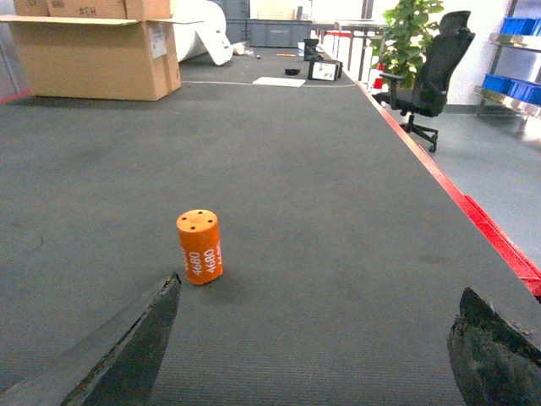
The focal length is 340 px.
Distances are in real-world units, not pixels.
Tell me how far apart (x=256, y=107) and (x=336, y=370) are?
0.948 meters

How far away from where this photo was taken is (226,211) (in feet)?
1.838

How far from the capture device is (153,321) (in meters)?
0.084

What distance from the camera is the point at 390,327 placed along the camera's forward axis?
1.190ft

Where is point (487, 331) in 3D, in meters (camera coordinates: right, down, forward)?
(0.053, 0.030, 0.084)

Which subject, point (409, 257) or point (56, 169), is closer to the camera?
point (409, 257)

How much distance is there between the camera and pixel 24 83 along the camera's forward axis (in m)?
1.277

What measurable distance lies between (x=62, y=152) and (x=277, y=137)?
0.504 m

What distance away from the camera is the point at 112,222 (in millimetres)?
523

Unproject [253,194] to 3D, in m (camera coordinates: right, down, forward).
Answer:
(-0.039, -0.030, 0.615)

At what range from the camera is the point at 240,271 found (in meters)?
0.430

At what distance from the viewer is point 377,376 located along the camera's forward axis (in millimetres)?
320

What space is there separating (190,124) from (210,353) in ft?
2.474

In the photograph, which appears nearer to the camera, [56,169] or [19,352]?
[19,352]

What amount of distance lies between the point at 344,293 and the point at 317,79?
136.3cm

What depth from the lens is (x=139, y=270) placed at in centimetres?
43.0

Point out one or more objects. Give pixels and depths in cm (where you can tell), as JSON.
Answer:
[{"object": "office chair", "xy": [431, 76]}, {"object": "leafy plant", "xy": [409, 38]}, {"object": "orange cap", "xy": [199, 246], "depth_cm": 37.7}, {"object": "red strip", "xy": [483, 225], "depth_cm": 54.8}]
